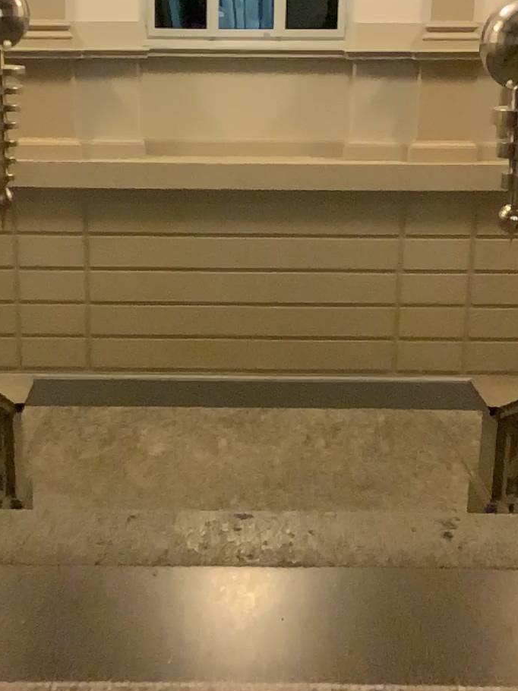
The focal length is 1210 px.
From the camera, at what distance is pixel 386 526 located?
3284mm

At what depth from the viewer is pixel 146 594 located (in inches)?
111

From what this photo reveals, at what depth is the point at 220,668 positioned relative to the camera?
2595 mm

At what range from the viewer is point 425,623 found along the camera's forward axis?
277 centimetres

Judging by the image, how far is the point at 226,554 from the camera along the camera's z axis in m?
3.02

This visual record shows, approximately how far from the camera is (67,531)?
3.18 m
